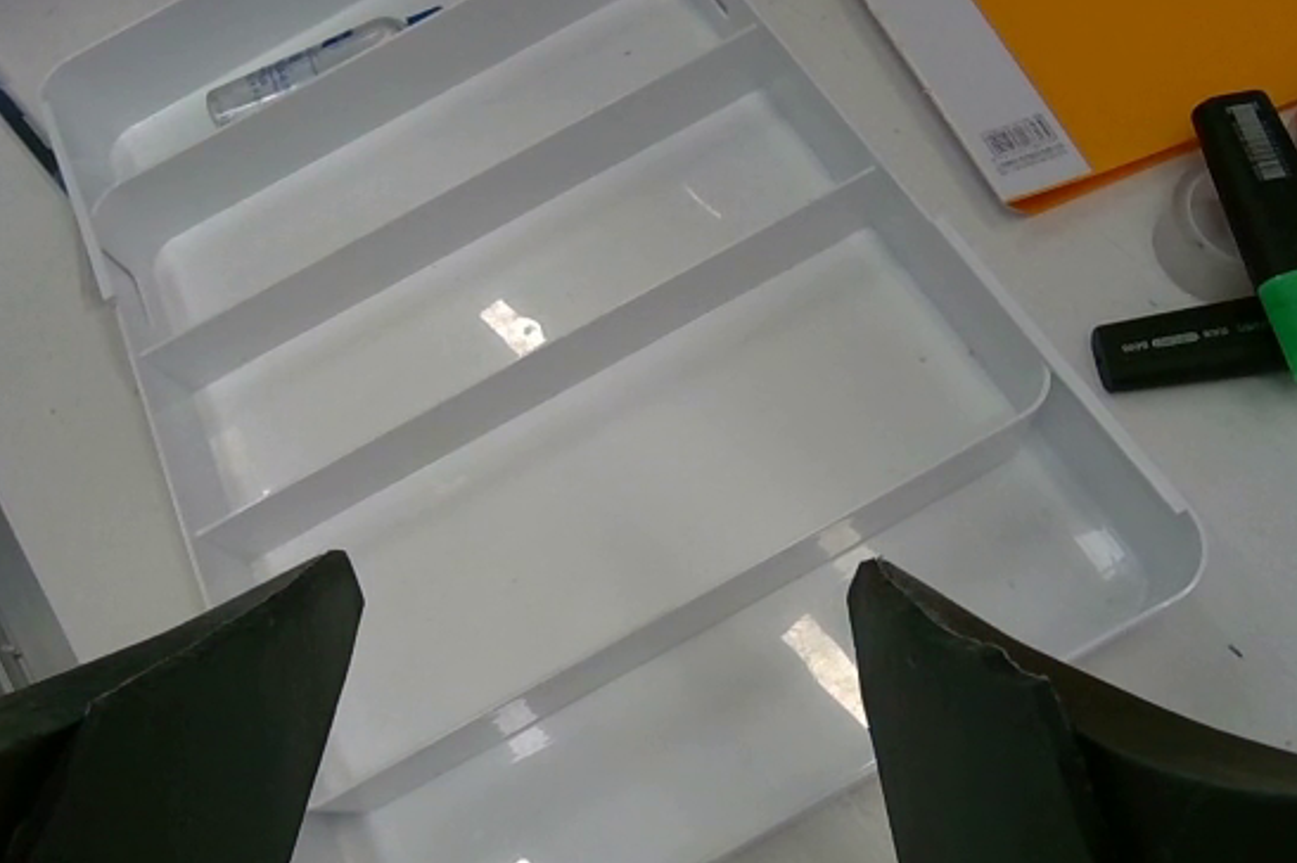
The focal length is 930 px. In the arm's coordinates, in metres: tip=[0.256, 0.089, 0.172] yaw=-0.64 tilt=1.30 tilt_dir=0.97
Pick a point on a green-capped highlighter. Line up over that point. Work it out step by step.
Green-capped highlighter: pixel (1283, 252)
Going straight down, the gripper lands at: (695, 725)
Error right in the image ~ 0.187 m
Error up in the image ~ 0.132 m
Image right, in the arm's axes = (cos(yaw), sin(yaw)) = (cos(-0.64), sin(-0.64)) = (0.802, -0.597)
Image up, in the arm's axes = (-sin(yaw), cos(yaw)) = (0.597, 0.802)
Move = error right * image right + error up * image up = 0.187 * (0.802, -0.597) + 0.132 * (0.597, 0.802) = (0.229, -0.006) m
Goal = tip + move = (0.256, 0.089) + (0.229, -0.006) = (0.485, 0.083) m
Distance to move = sqrt(0.229**2 + (-0.006)**2) = 0.229 m
Lined up before moving (within 0.02 m)? 0.229 >= 0.02, so no
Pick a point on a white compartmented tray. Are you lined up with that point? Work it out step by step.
White compartmented tray: pixel (548, 361)
Going straight down, the gripper lands at: (695, 725)
Error right in the image ~ -0.046 m
Error up in the image ~ 0.120 m
Image right, in the arm's axes = (cos(yaw), sin(yaw)) = (cos(-0.64), sin(-0.64)) = (0.802, -0.597)
Image up, in the arm's axes = (-sin(yaw), cos(yaw)) = (0.597, 0.802)
Move = error right * image right + error up * image up = -0.046 * (0.802, -0.597) + 0.120 * (0.597, 0.802) = (0.035, 0.124) m
Goal = tip + move = (0.256, 0.089) + (0.035, 0.124) = (0.291, 0.213) m
Distance to move = sqrt(0.035**2 + 0.124**2) = 0.129 m
Lined up (within 0.02 m)? 0.129 >= 0.02, so no
